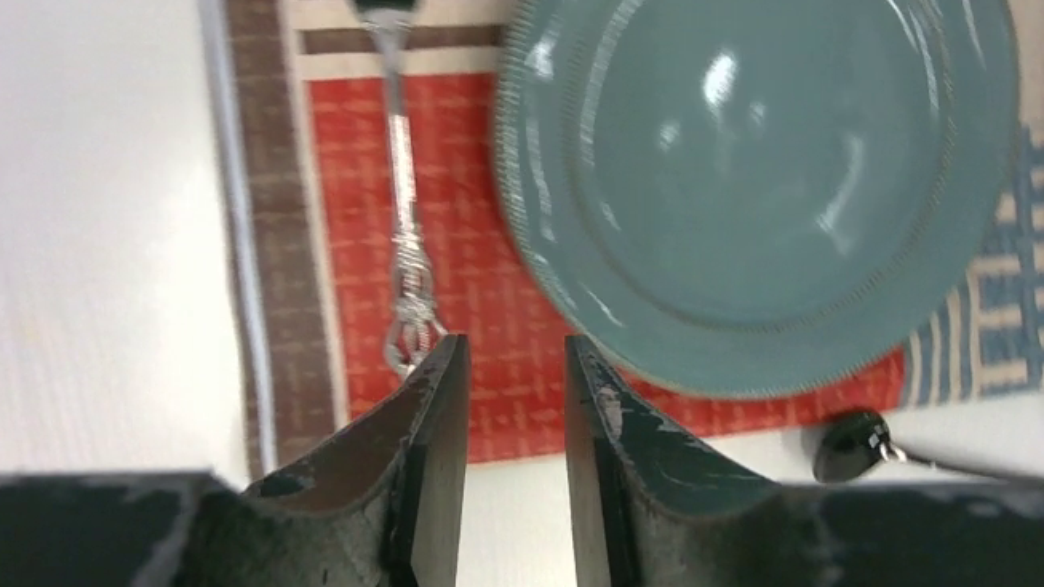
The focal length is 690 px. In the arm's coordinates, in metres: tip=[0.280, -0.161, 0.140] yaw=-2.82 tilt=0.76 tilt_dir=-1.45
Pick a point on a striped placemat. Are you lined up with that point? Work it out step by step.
Striped placemat: pixel (1024, 331)
Where the gripper would land if it went straight down: (459, 264)
Error right in the image: about 0.262 m
Error up in the image: about -0.040 m
Image right, in the arm's axes = (cos(yaw), sin(yaw)) = (cos(-2.82), sin(-2.82)) = (-0.949, -0.316)
Image up, in the arm's axes = (-sin(yaw), cos(yaw)) = (0.316, -0.949)
Move = error right * image right + error up * image up = 0.262 * (-0.949, -0.316) + (-0.040) * (0.316, -0.949) = (-0.261, -0.045) m
New position = tip + move = (0.280, -0.161) + (-0.261, -0.045) = (0.019, -0.206) m
Length of the move = sqrt((-0.261)^2 + (-0.045)^2) = 0.265 m
Lined up (within 0.02 m)? 0.265 >= 0.02, so no
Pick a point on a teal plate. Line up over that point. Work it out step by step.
Teal plate: pixel (755, 107)
Where the gripper would land if it went straight down: (459, 264)
Error right in the image: about 0.120 m
Error up in the image: about 0.061 m
Image right, in the arm's axes = (cos(yaw), sin(yaw)) = (cos(-2.82), sin(-2.82)) = (-0.949, -0.316)
Image up, in the arm's axes = (-sin(yaw), cos(yaw)) = (0.316, -0.949)
Move = error right * image right + error up * image up = 0.120 * (-0.949, -0.316) + 0.061 * (0.316, -0.949) = (-0.095, -0.096) m
New position = tip + move = (0.280, -0.161) + (-0.095, -0.096) = (0.185, -0.257) m
Length of the move = sqrt((-0.095)^2 + (-0.096)^2) = 0.135 m
Lined up before the move (within 0.02 m)? 0.135 >= 0.02, so no
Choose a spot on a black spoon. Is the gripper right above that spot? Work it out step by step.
Black spoon: pixel (859, 447)
Where the gripper would land if it went straight down: (459, 264)
Error right in the image: about 0.178 m
Error up in the image: about -0.089 m
Image right, in the arm's axes = (cos(yaw), sin(yaw)) = (cos(-2.82), sin(-2.82)) = (-0.949, -0.316)
Image up, in the arm's axes = (-sin(yaw), cos(yaw)) = (0.316, -0.949)
Move = error right * image right + error up * image up = 0.178 * (-0.949, -0.316) + (-0.089) * (0.316, -0.949) = (-0.197, 0.028) m
New position = tip + move = (0.280, -0.161) + (-0.197, 0.028) = (0.083, -0.133) m
Length of the move = sqrt((-0.197)^2 + 0.028^2) = 0.199 m
Lined up (within 0.02 m)? 0.199 >= 0.02, so no
